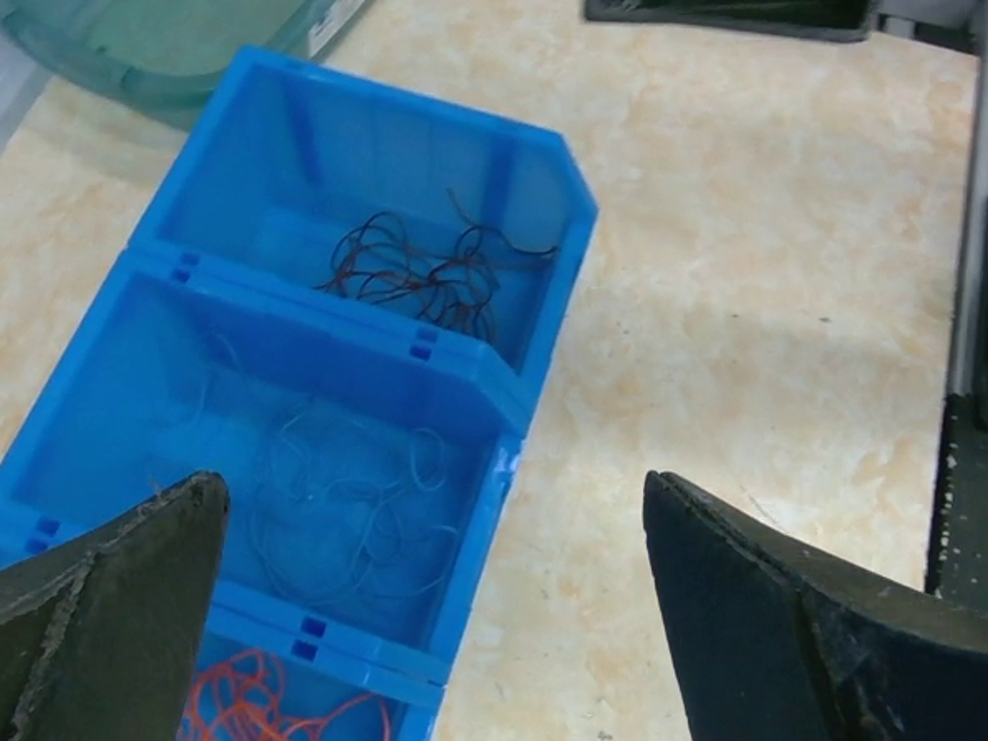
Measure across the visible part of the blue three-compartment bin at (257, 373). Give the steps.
True size ≈ 24.3 cm
Edges: (95, 300), (512, 480)
Size in pixels = √((512 − 95)² + (480 − 300)²) = 454 px
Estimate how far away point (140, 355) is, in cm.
40.9
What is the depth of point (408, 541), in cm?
43.9
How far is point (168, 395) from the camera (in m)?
0.456
